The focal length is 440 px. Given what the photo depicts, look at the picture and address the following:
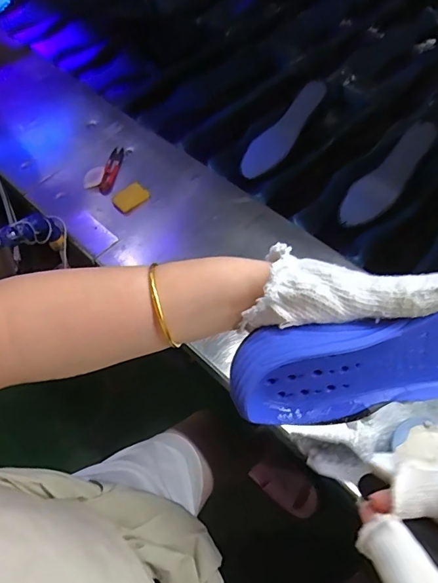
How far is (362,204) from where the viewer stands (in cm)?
69.5

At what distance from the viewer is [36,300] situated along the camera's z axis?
29.3 centimetres

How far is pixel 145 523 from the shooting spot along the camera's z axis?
39.3cm

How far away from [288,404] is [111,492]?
8.36 inches

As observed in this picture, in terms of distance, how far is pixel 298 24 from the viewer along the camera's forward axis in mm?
1074

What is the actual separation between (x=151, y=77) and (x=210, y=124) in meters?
0.235

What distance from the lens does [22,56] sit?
36.58 inches

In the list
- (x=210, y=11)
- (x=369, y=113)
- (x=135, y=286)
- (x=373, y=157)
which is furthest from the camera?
(x=210, y=11)

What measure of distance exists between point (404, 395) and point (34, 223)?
0.489 metres

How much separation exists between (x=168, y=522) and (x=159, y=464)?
0.190 metres

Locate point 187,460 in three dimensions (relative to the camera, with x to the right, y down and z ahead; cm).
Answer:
(-4.5, 24.4, 62.8)

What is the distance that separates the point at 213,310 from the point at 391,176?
519 millimetres

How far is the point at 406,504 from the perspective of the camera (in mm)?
220

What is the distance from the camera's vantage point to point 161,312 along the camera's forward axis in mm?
299

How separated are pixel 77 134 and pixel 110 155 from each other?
121 mm

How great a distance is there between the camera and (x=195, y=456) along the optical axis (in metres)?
0.647

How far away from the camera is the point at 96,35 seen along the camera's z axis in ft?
3.270

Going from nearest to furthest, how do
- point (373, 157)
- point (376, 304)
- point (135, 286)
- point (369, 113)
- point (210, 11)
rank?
1. point (376, 304)
2. point (135, 286)
3. point (373, 157)
4. point (369, 113)
5. point (210, 11)

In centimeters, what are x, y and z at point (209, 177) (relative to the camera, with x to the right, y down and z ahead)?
(-1.6, -18.6, 71.4)

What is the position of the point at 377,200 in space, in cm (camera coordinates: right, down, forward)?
(25.0, -14.3, 68.9)

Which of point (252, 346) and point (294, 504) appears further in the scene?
point (294, 504)

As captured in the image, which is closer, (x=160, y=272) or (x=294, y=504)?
(x=160, y=272)

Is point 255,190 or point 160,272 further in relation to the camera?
point 255,190
